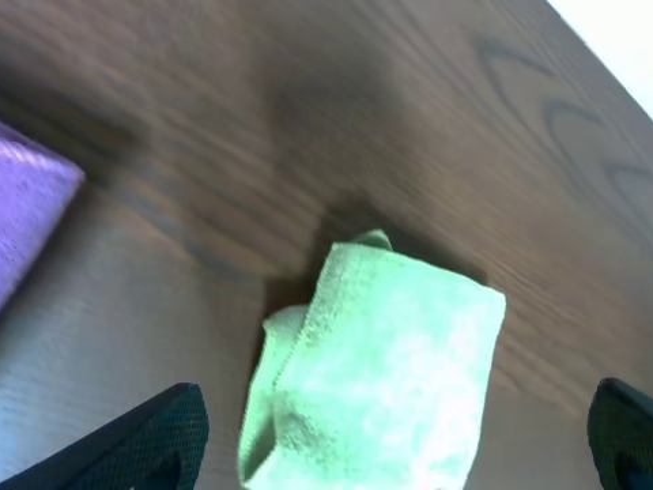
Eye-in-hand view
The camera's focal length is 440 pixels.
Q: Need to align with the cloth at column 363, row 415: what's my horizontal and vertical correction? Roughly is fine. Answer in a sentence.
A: Aligning the claw with the cloth at column 363, row 415 in the gripper's frame takes 14 millimeters to the left and 126 millimeters down.
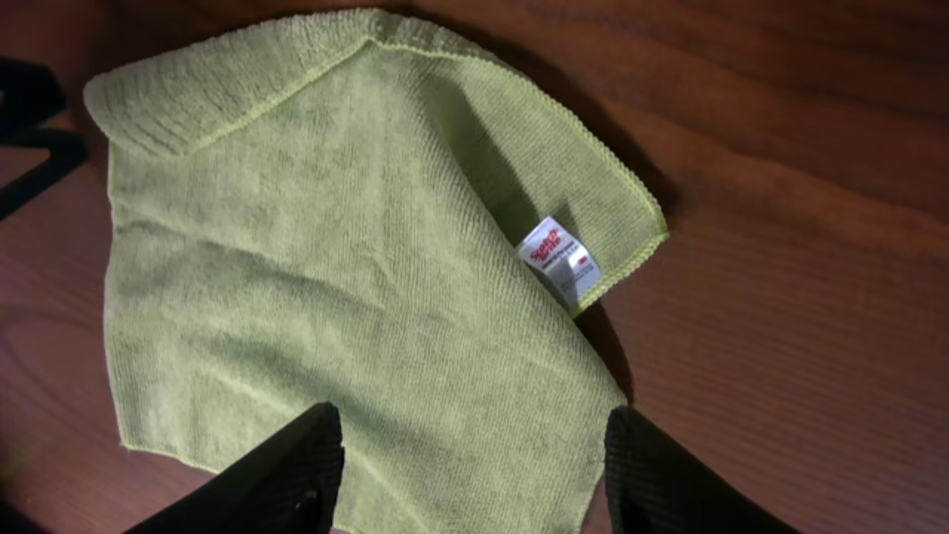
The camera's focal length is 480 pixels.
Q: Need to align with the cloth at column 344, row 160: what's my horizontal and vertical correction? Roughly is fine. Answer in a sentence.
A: Aligning the claw with the cloth at column 344, row 160 in the gripper's frame takes 59 millimeters to the left and 23 millimeters up.
